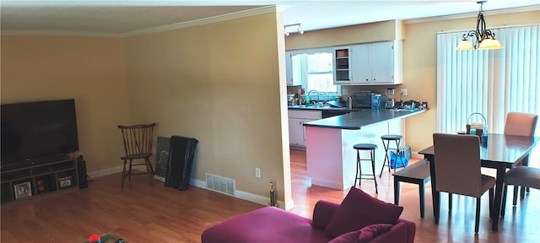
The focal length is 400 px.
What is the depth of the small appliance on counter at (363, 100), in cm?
676.8
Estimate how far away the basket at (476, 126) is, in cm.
431.2
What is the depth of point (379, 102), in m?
6.578
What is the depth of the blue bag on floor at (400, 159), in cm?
608.2
